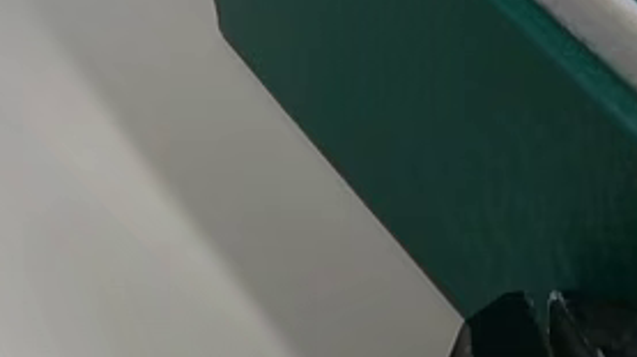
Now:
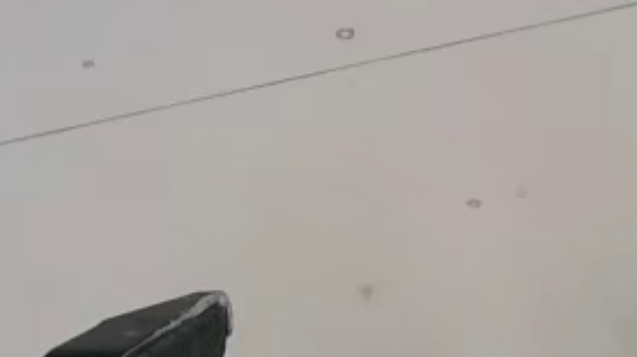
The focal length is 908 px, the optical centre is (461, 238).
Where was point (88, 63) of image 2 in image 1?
out of view
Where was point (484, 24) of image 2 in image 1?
out of view
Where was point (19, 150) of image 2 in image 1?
out of view
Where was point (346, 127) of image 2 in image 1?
out of view
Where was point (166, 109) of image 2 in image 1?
out of view
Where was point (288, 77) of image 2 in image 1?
out of view
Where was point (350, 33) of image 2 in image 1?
out of view
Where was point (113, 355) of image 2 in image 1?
on the gripper
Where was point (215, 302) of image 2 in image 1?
on the gripper
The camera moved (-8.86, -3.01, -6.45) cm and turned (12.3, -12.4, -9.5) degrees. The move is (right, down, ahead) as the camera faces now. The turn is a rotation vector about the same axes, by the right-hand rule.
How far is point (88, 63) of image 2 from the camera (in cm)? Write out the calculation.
Match in image 1: out of view, so can't triangulate
Estimated depth: about 30.5 cm
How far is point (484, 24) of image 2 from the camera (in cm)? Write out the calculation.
Match in image 1: out of view, so can't triangulate
Estimated depth: about 33.2 cm
